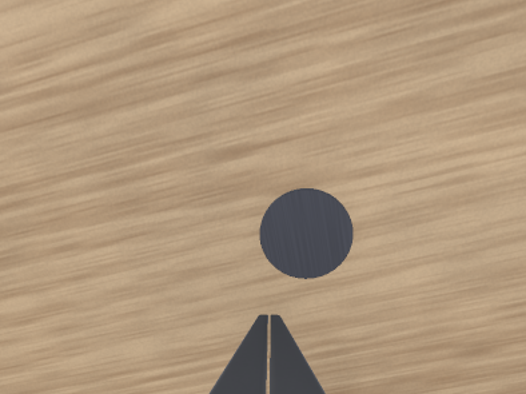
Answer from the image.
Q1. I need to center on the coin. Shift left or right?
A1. right

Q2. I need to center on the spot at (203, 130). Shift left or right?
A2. left

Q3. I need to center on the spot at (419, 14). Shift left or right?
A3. right

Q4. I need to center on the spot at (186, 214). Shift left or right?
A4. left

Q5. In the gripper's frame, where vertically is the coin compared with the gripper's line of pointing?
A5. up: 0.027 metres

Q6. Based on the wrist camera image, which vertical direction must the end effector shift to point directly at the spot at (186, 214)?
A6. up

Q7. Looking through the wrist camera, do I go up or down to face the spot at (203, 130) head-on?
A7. up

